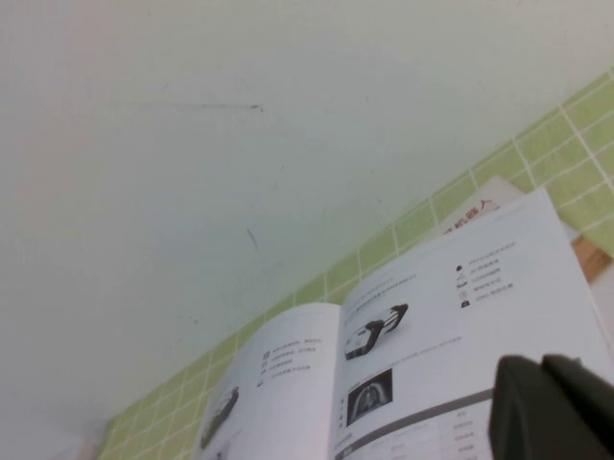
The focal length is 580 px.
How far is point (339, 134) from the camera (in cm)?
58.6
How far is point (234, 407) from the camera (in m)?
0.554
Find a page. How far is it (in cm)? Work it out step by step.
Pixel: (493, 289)
Endpoints: (334, 409), (588, 288)
Apparent size = √((588 − 334)² + (409 − 288)²) = 281 px
Actual size ≈ 20.5 cm
Depth = focal length × actual size ÷ apparent size = 580 × 20.5 ÷ 281 = 42.3 cm
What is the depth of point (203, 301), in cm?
72.2
